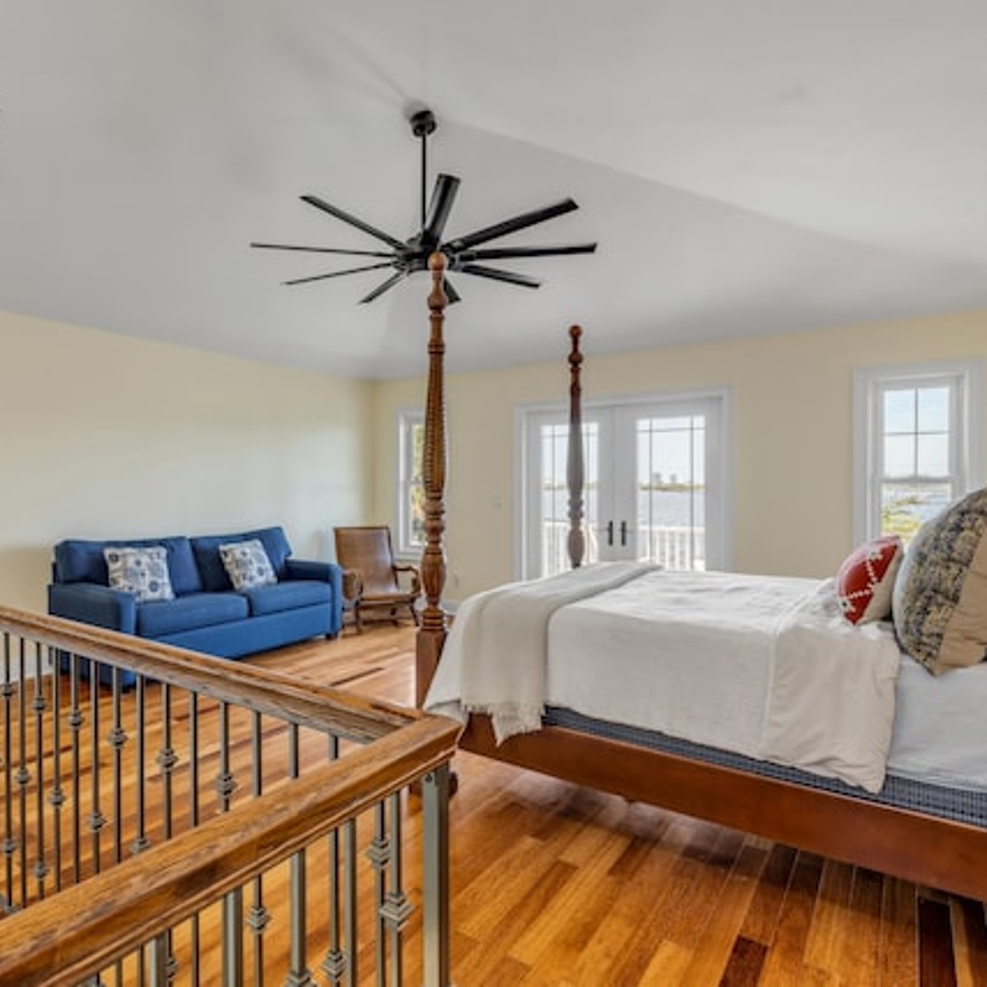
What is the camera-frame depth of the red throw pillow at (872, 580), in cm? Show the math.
Opposite edges: (875, 539), (857, 625)
Real size across the line of sight: about 28.3 cm
Apparent size = sqrt((875 - 857)^2 + (625 - 539)^2) = 88 px
Focal length: about 670 px
Depth = focal length * real size / apparent size = 670 * 28.3 / 88 = 215.5 cm
